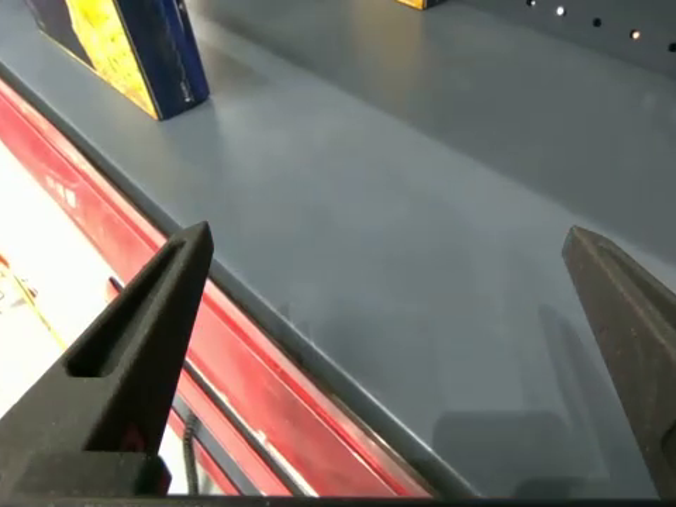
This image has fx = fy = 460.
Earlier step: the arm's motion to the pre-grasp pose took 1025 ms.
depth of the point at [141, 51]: From where the picture was taken, the point at [141, 51] is about 226mm away.
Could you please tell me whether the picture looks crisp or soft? It looks rather soft, with little fine detail visible.
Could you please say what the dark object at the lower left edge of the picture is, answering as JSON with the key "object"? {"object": "gripper finger"}
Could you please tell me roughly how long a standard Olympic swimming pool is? About 50 metres
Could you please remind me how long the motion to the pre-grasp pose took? The motion to the pre-grasp pose took 1025 ms.
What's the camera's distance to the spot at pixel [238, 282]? From the lens, the spot at pixel [238, 282] is about 178mm away.
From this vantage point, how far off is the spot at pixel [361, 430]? The distance between the lens and the spot at pixel [361, 430] is 142mm.
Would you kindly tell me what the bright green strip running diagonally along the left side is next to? The strip running diagonally along the left side is actually red, not green, and it is next to a grey surface.
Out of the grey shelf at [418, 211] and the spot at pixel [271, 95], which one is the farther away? Between the grey shelf at [418, 211] and the spot at pixel [271, 95], the more distant from the lens is the spot at pixel [271, 95].
